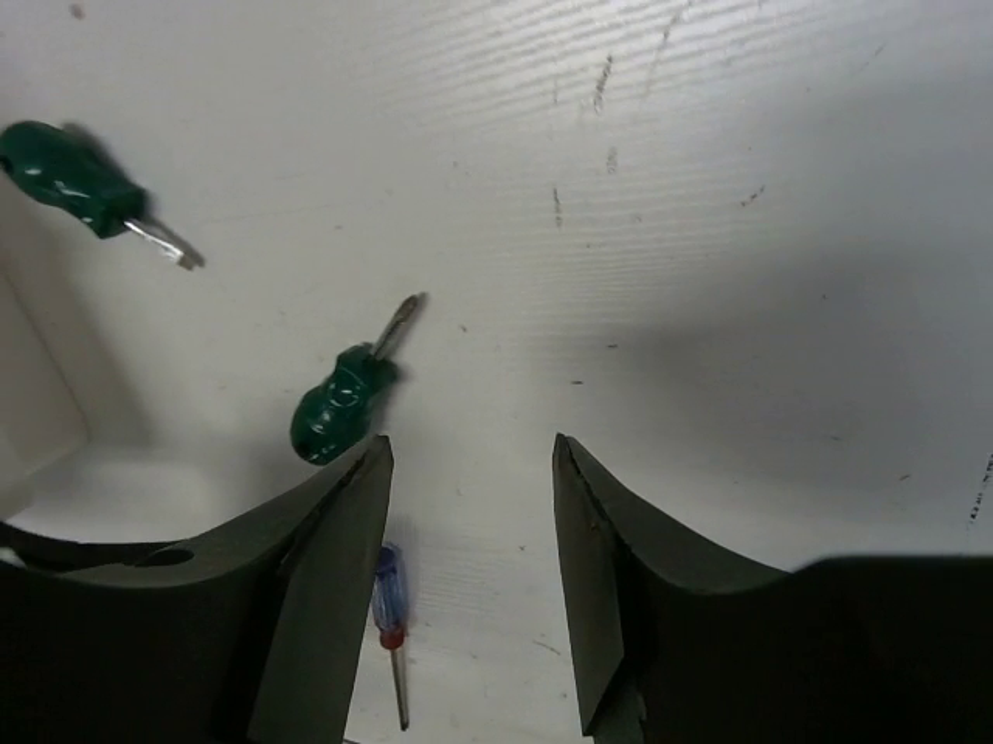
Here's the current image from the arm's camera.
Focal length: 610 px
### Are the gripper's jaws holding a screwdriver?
No, the gap between the jaws is empty.

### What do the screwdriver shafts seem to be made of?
Shiny metal

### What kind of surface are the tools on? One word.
Table

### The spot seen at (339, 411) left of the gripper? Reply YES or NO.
YES.

